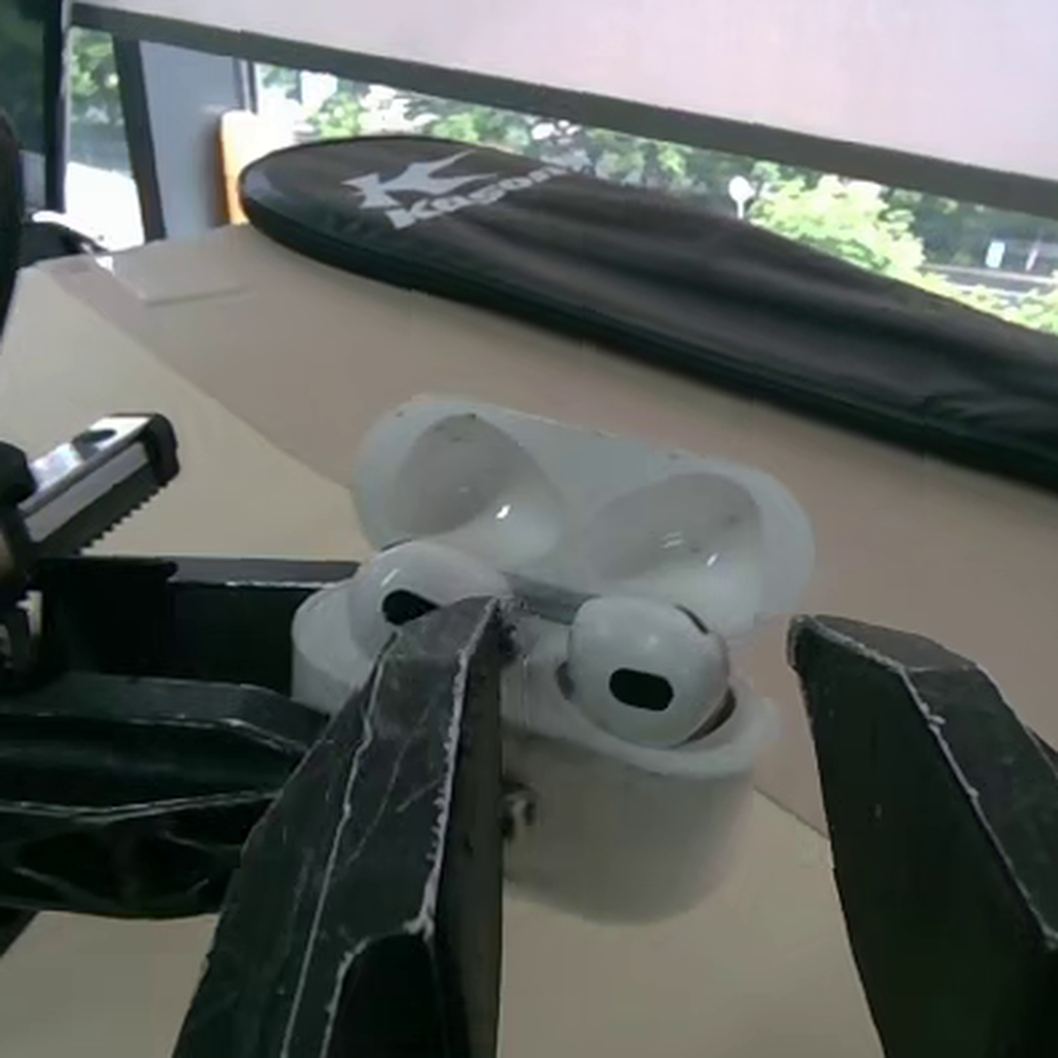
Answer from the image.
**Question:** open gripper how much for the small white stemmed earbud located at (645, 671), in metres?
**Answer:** 0.018

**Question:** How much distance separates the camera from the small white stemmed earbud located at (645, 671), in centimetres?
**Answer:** 11.5

